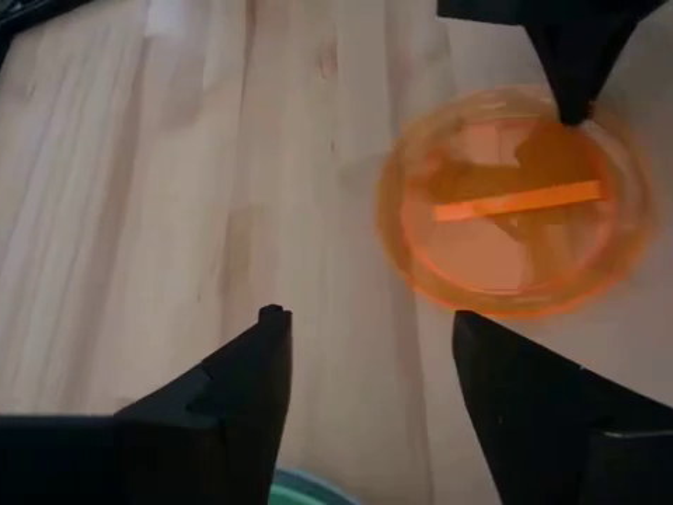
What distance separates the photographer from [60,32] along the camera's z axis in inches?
23.42

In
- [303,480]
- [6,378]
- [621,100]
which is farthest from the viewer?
[6,378]

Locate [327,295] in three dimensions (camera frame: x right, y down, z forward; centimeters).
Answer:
(-0.6, 2.9, 30.8)

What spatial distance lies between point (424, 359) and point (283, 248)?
130mm

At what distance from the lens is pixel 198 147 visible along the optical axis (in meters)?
0.412

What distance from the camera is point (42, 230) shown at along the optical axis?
1.449 feet

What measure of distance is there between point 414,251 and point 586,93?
0.139 meters

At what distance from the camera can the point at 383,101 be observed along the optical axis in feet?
1.179

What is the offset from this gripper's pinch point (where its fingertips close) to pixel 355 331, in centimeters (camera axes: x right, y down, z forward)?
(0.1, 3.1, 18.1)

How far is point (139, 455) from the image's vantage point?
38 millimetres

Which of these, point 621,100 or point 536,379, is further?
point 621,100

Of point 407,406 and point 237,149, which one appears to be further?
point 237,149

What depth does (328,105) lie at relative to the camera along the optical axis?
0.378 metres

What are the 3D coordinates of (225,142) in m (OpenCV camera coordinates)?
(-0.099, -0.097, 0.404)

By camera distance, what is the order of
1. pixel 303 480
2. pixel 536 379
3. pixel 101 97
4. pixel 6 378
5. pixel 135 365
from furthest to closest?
pixel 101 97 → pixel 6 378 → pixel 135 365 → pixel 303 480 → pixel 536 379

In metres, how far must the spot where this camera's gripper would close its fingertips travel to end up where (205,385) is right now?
0.052

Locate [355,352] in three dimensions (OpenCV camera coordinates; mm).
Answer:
(12, 63, 285)

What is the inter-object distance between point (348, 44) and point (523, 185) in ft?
0.684

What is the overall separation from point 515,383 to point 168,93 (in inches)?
18.55

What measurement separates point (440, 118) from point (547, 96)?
0.240 feet

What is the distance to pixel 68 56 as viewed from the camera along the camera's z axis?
0.565 m

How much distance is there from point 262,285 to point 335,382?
0.090 m

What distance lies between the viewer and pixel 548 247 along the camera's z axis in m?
0.270

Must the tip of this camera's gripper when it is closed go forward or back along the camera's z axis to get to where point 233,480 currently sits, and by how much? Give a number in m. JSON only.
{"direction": "back", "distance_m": 0.047}

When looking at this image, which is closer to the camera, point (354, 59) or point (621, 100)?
point (621, 100)

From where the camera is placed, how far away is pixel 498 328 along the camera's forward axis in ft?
0.304

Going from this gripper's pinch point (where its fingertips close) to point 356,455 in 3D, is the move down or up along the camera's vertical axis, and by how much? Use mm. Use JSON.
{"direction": "down", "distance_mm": 97}
